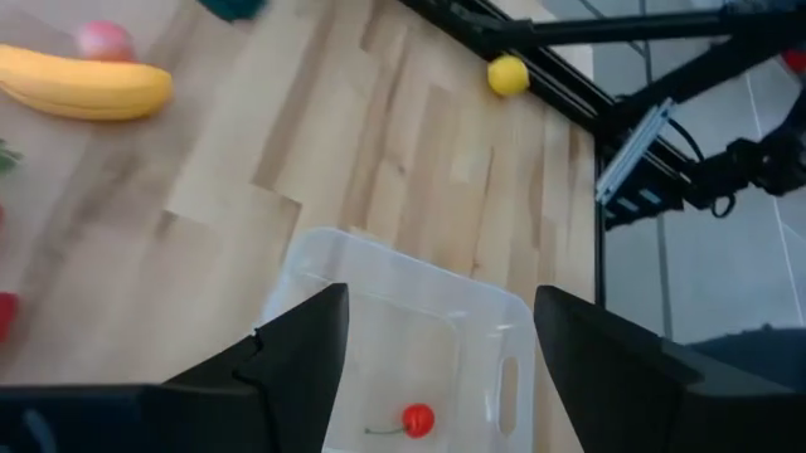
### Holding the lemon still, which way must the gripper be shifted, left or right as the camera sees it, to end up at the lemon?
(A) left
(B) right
B

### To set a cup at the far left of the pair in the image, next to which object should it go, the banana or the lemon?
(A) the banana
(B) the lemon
A

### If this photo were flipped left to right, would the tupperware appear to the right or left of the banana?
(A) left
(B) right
A

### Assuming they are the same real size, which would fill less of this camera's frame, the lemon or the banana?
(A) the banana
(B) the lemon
B

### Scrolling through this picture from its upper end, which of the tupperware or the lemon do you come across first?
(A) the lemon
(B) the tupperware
A

